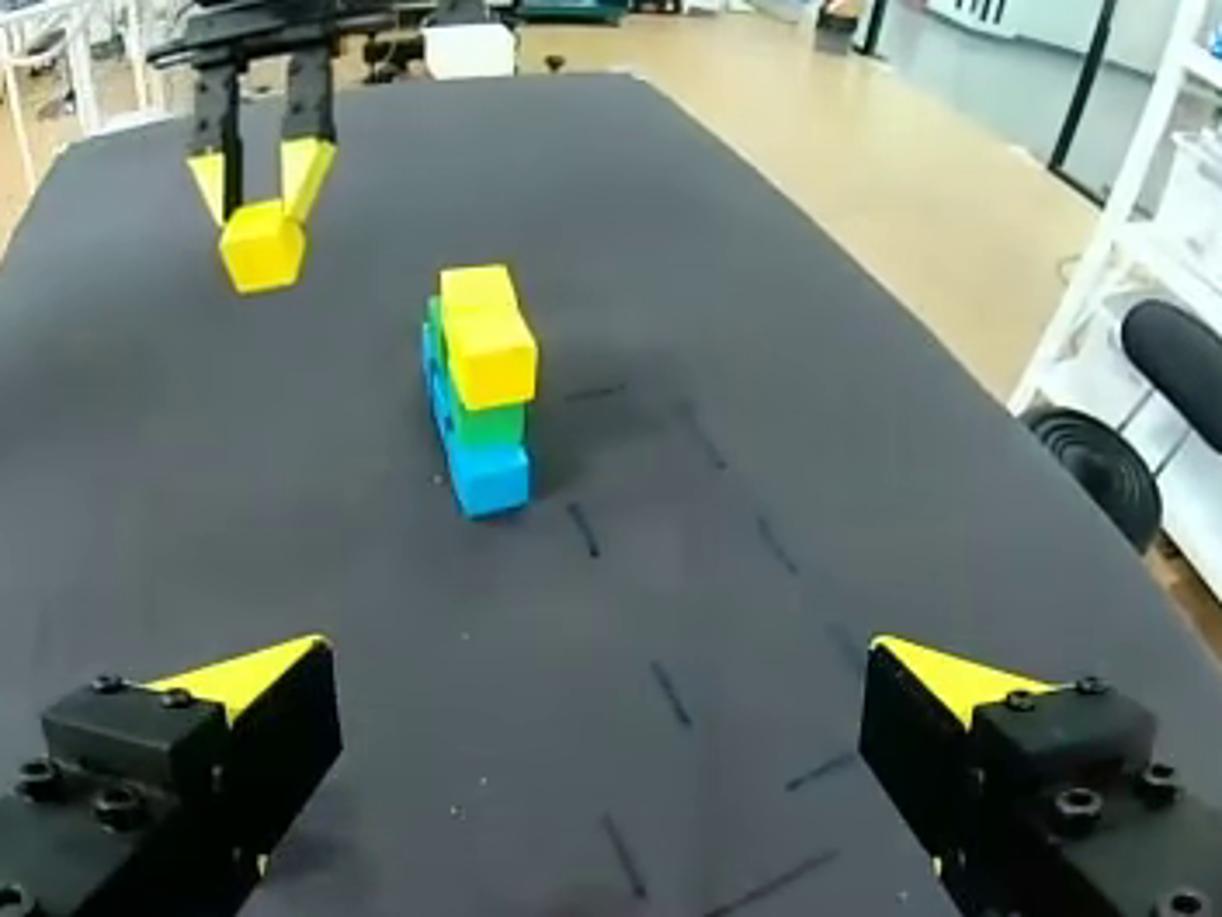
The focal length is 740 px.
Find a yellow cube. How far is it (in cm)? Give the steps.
Location: (491, 345)
Endpoints: (491, 310), (491, 408)
Size in pixels = 408 - 310 = 98 px
Real size ≈ 4.0 cm
Depth = focal length · real size / size in pixels = 740 · 4.0 / 98 = 30.2 cm
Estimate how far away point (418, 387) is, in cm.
39.4
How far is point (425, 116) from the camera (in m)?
0.68
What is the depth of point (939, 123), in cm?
333.3
